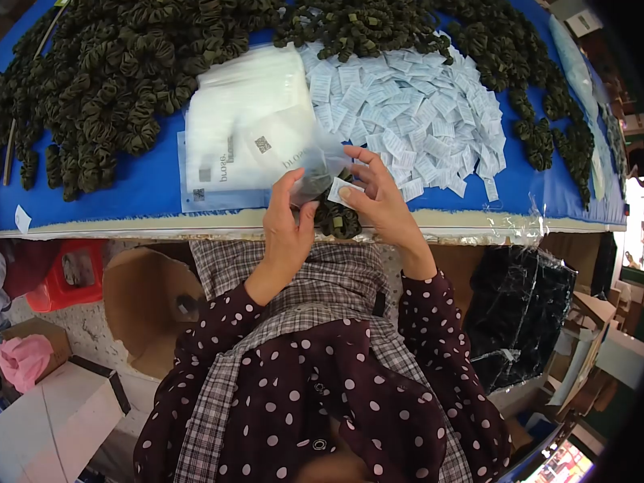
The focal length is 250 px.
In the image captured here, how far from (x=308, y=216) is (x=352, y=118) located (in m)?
0.186

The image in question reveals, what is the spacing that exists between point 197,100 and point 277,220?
256mm

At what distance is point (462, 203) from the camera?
0.425 m

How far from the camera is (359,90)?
1.146ft

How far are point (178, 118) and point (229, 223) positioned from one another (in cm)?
21.6

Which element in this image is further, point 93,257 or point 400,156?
point 93,257

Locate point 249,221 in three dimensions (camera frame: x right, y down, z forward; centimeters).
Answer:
(-11.4, -3.2, 38.0)

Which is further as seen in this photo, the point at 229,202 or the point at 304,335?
the point at 229,202

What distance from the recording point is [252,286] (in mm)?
343

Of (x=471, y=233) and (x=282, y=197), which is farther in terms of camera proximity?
(x=471, y=233)

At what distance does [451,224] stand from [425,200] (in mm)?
73

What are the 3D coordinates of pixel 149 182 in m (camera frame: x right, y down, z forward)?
(-0.299, -0.104, 0.345)

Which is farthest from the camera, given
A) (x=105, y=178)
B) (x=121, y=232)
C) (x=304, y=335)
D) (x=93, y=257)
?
(x=93, y=257)

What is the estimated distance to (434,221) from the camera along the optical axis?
412mm

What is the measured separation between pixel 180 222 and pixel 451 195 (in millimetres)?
491

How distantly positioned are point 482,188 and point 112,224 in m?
0.741

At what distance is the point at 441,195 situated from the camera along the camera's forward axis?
418 mm

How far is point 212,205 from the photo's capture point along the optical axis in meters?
0.369

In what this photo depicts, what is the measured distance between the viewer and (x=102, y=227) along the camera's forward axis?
1.104ft

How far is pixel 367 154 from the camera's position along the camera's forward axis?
32.6cm

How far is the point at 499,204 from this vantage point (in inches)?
16.89

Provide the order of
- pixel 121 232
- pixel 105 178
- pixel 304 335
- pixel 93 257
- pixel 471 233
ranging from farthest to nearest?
pixel 93 257, pixel 471 233, pixel 121 232, pixel 105 178, pixel 304 335

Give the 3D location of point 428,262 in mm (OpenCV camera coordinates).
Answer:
(154, 31, 332)
